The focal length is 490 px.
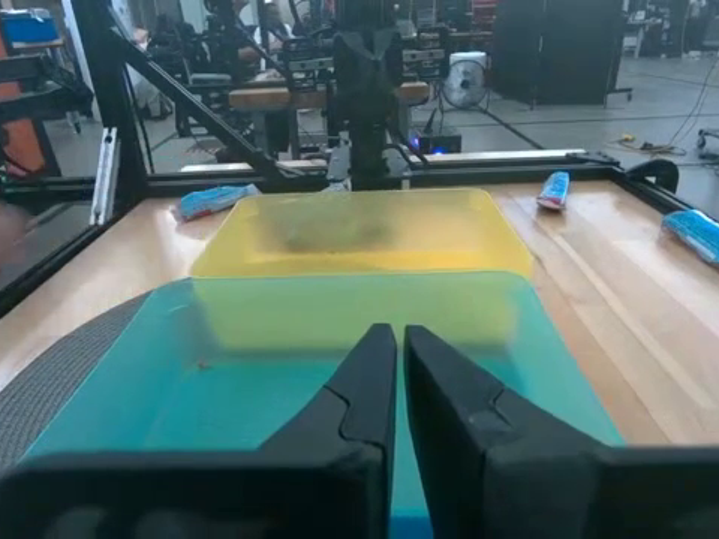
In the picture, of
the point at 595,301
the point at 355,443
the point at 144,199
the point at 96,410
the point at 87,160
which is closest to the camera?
the point at 355,443

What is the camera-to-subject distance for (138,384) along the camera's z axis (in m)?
0.294

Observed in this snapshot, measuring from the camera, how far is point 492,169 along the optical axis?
730 millimetres

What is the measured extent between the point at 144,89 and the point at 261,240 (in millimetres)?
363

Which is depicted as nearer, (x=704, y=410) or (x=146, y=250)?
(x=704, y=410)

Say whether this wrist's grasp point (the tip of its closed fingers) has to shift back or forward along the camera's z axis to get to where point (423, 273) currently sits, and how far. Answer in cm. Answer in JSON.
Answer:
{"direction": "forward", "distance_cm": 22.8}

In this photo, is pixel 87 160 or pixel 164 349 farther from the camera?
pixel 87 160

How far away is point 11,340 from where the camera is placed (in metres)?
0.409

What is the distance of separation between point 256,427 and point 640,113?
17.980 feet

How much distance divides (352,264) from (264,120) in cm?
162.9

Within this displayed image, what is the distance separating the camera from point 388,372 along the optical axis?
78mm

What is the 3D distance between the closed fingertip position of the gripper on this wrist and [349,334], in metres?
0.253

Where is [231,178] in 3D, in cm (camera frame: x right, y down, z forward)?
(-20.1, -14.2, 75.4)

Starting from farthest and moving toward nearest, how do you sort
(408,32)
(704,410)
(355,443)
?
(408,32), (704,410), (355,443)

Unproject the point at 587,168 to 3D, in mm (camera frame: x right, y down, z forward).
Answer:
(346, -153, 724)

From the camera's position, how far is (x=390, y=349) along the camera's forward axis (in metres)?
0.088

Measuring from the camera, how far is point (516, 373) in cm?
33.1

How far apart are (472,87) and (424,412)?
19.130ft

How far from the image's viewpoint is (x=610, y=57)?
195.60 inches

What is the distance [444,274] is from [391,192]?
21.1 cm

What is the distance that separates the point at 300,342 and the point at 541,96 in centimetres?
568.1

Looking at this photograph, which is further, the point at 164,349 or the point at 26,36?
the point at 26,36

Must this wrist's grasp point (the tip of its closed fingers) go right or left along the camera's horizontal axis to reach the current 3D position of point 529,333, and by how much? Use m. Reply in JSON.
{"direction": "right", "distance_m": 0.098}

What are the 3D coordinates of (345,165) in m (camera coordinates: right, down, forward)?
(-0.022, -0.161, 0.746)

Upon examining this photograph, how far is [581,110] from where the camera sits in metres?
5.050

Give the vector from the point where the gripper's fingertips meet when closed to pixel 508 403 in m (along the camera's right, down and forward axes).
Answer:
(0.010, 0.002, -0.041)

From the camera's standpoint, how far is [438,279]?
33.6cm
